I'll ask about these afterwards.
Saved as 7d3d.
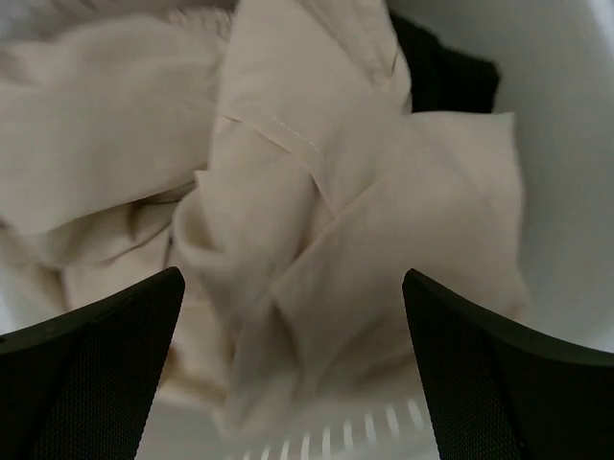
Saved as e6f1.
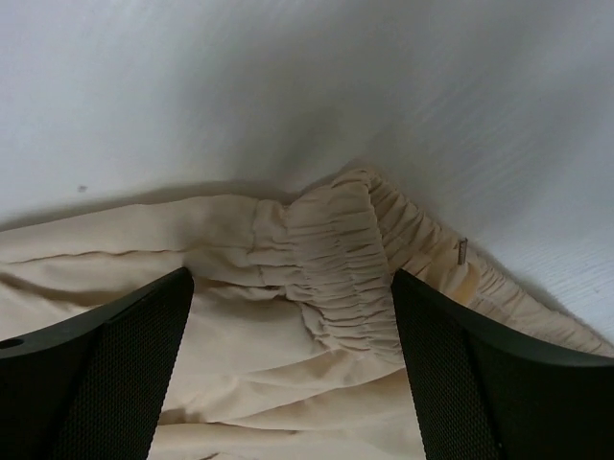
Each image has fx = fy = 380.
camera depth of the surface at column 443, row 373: 9.6 centimeters
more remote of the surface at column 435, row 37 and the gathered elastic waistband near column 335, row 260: the gathered elastic waistband near column 335, row 260
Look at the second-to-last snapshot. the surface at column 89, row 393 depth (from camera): 8.8 centimeters
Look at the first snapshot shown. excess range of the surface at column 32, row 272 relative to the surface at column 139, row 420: 10.6 centimeters
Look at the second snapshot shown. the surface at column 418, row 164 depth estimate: 13.6 centimeters
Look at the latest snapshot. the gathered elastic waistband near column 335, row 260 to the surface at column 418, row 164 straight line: 4.6 centimeters
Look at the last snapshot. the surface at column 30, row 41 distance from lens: 10.6 centimeters
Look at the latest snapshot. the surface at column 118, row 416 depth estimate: 9.3 centimeters
